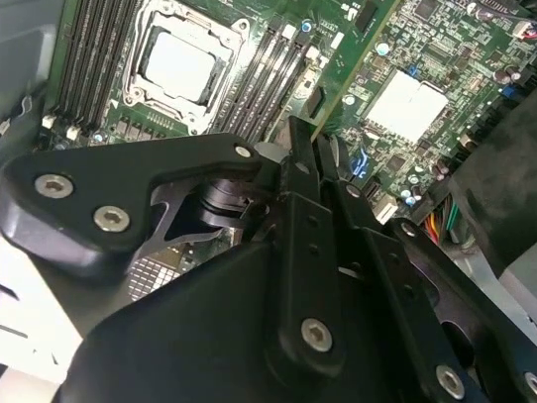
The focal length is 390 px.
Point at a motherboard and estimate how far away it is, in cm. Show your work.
Pixel: (196, 32)
Edge pixels: (65, 5), (495, 99)
Size in pixels = sqrt((495 - 65)^2 + (99 - 5)^2) = 440 px
Actual size: about 31.4 cm
Depth = focal length * actual size / size in pixels = 390 * 31.4 / 440 = 27.8 cm
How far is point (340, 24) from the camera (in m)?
0.265
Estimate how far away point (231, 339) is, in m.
0.064
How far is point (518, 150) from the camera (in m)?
0.239
